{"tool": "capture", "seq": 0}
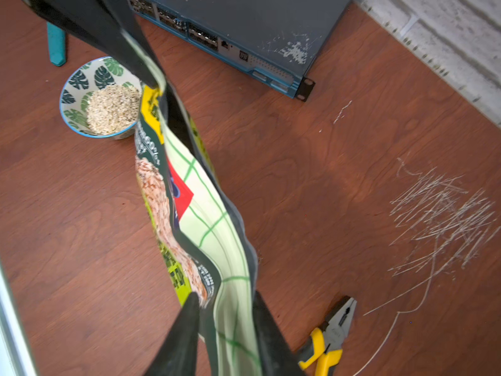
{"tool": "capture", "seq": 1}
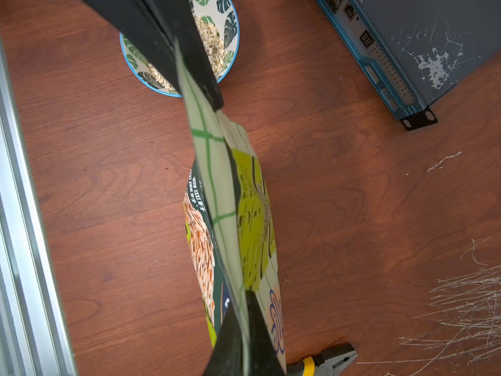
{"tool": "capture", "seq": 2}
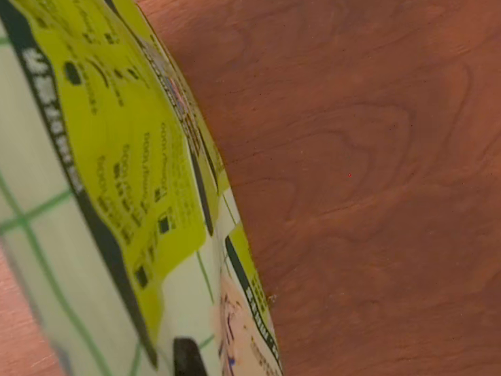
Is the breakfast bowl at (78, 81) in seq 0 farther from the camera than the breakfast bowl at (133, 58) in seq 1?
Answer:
Yes
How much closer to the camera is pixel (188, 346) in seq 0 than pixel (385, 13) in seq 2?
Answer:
20.4 centimetres
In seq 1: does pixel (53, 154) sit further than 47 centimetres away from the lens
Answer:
No
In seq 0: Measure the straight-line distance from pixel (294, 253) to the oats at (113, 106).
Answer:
32.4 centimetres
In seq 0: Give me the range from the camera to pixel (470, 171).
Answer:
35.5 centimetres
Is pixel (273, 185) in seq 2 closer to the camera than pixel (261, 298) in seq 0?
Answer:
No
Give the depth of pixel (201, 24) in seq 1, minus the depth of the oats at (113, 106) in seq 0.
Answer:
-4.6 centimetres
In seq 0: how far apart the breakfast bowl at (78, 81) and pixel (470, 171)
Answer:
59.1 centimetres
